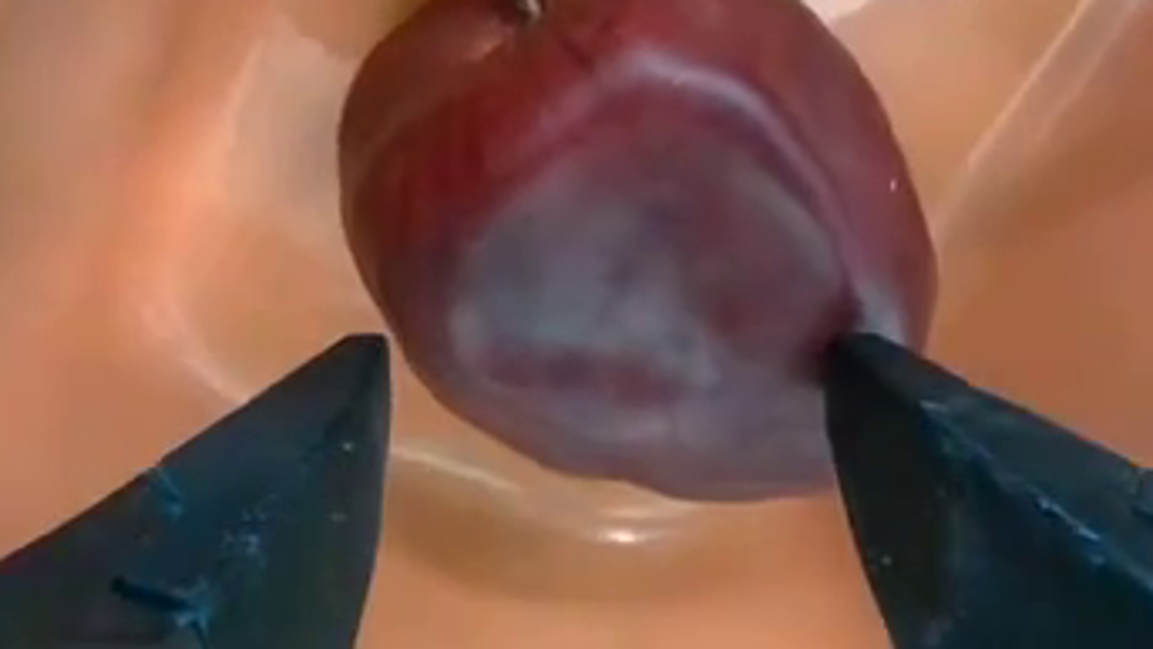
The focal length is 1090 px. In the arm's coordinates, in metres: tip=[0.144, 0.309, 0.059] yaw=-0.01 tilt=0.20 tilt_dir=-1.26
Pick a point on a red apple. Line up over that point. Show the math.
Red apple: at (633, 186)
Where the gripper would land: (628, 364)
Error right in the image: about 0.001 m
Error up in the image: about 0.018 m
Image right, in the arm's axes = (cos(yaw), sin(yaw)) = (cos(-0.01), sin(-0.01)) = (1.000, -0.010)
Image up, in the arm's axes = (-sin(yaw), cos(yaw)) = (0.010, 1.000)
Move = error right * image right + error up * image up = 0.001 * (1.000, -0.010) + 0.018 * (0.010, 1.000) = (0.001, 0.018) m
Target = tip + move = (0.144, 0.309) + (0.001, 0.018) = (0.145, 0.327) m
Distance to move = sqrt(0.001^2 + 0.018^2) = 0.018 m
Lined up to begin with (within 0.02 m)? 0.018 < 0.02, so yes
